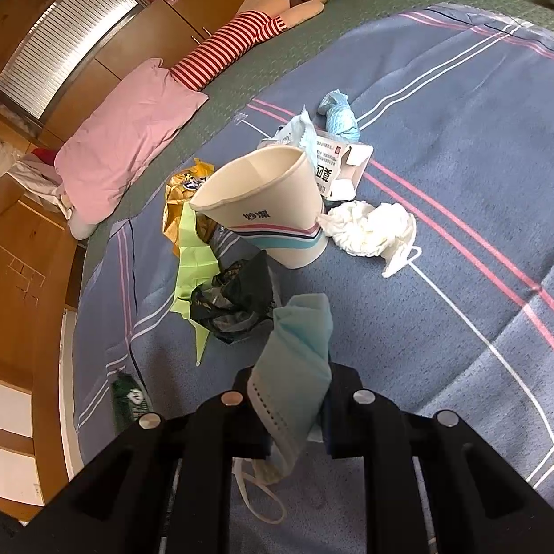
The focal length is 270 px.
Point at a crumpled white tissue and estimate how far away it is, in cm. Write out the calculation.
Pixel: (370, 230)
Edge pixels: (351, 255), (386, 202)
Size in the image = sqrt((386 - 351)**2 + (255 - 202)**2) = 64 px
True size ~ 4.0 cm
Distance = focal length * true size / size in the image = 270 * 4.0 / 64 = 16.9 cm
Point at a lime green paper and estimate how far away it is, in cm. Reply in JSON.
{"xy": [192, 264], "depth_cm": 23.1}
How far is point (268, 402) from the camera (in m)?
0.078
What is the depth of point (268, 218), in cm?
16.3
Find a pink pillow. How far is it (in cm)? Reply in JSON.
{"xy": [125, 139], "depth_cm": 55.7}
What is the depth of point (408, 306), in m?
0.154
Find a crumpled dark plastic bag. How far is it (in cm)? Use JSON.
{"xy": [236, 299], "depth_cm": 17.0}
